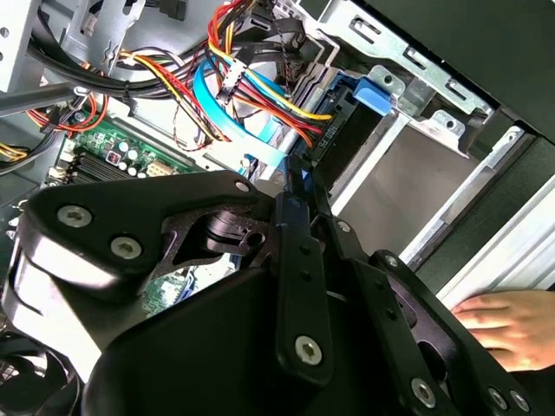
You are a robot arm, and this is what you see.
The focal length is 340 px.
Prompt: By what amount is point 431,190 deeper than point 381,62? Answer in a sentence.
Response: Point 431,190 is more remote from the camera than point 381,62 by 6 cm.

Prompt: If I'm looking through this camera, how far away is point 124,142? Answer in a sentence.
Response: As far as I can tell, point 124,142 is 29 cm from the camera.

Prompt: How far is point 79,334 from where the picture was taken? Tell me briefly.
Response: The distance between the lens and point 79,334 is 7 cm.

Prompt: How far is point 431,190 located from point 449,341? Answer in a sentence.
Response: In the real scene, point 431,190 and point 449,341 are separated by 13 cm, point to point.

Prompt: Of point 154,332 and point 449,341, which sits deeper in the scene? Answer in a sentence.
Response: Between point 154,332 and point 449,341, the one lying at greater depth is point 449,341.

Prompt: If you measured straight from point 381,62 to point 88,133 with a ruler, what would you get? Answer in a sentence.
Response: The segment joining point 381,62 and point 88,133 has a length of 26 cm.

